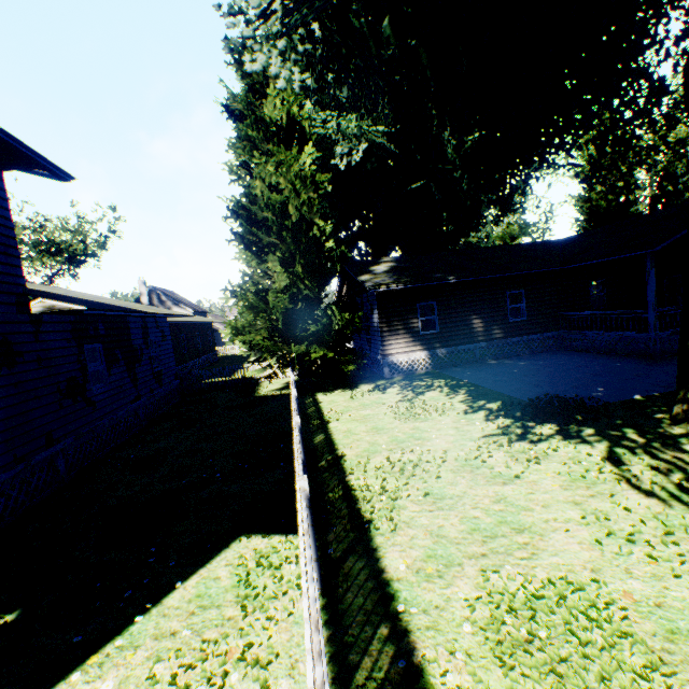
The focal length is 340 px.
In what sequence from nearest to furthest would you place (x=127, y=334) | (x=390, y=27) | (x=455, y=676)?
(x=455, y=676), (x=390, y=27), (x=127, y=334)

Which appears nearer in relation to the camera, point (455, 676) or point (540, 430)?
point (455, 676)

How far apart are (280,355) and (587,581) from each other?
11.9 m

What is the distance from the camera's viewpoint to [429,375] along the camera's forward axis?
16891 mm

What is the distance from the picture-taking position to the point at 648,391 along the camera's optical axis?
410 inches

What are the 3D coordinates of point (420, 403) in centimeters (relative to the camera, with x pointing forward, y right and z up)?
(1230, 271, -209)

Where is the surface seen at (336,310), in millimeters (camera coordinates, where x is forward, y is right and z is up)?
(14016, -328, 1380)

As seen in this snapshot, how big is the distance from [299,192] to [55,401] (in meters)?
11.4

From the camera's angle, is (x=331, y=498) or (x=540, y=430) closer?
(x=331, y=498)

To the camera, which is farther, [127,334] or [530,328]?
[530,328]

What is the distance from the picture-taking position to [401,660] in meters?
3.40

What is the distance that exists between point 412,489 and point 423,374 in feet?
36.5

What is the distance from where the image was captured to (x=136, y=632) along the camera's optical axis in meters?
4.17

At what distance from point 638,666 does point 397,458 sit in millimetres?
5175

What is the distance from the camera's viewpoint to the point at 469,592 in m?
4.12

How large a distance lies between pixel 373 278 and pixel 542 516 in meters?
13.6

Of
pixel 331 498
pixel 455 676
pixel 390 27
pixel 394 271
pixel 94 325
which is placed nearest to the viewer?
pixel 455 676

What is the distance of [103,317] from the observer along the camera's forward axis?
39.9 feet

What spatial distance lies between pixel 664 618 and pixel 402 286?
538 inches

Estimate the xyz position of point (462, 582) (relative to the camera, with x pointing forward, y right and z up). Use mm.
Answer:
(4277, 1464, -2961)

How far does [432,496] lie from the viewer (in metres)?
6.26

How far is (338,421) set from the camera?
11.4 m

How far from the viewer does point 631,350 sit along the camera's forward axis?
1509cm
